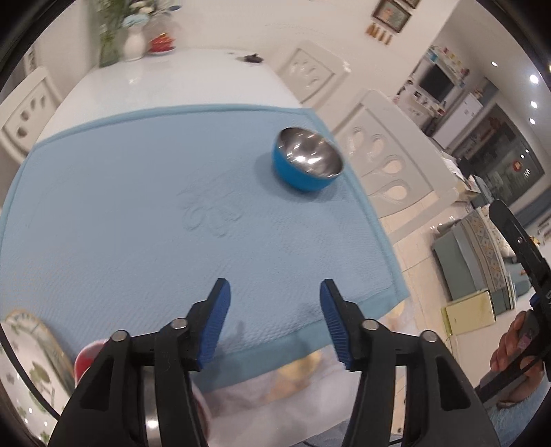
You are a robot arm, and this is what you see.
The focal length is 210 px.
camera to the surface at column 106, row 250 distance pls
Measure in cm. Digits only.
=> 20
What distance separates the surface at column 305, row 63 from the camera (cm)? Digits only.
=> 62
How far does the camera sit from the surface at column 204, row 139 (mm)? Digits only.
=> 328
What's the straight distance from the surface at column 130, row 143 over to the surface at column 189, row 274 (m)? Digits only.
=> 0.26
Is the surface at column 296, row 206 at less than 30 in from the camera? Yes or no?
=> Yes.
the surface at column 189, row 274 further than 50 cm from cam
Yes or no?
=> No.
